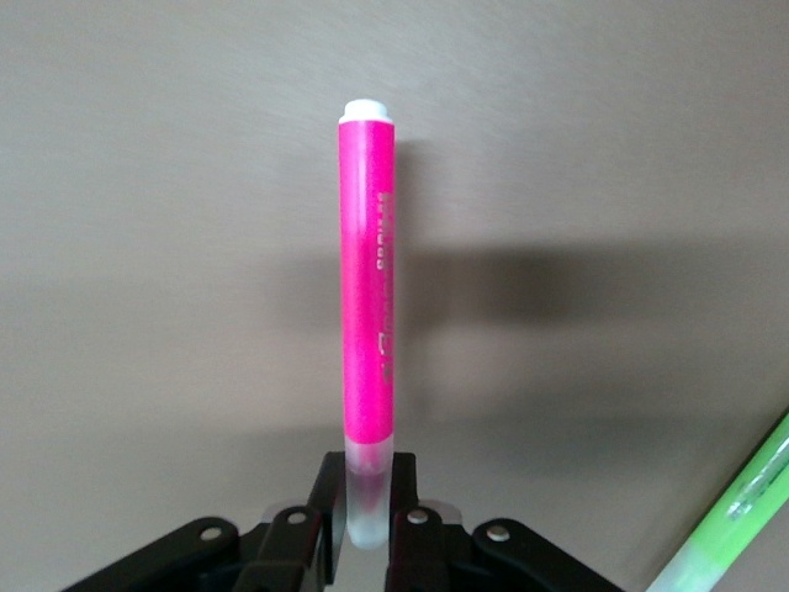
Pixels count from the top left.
Give me the longest visible dimension of the slim magenta-pink felt marker at (367, 284).
[A] 131 mm
[B] 365 mm
[C] 79 mm
[D] 219 mm
=> A
Determine the physical width of the slim magenta-pink felt marker at (367, 284).
[A] 30 mm
[B] 15 mm
=> B
Range to the slim magenta-pink felt marker at (367, 284)?
[A] 130 mm
[B] 66 mm
=> A
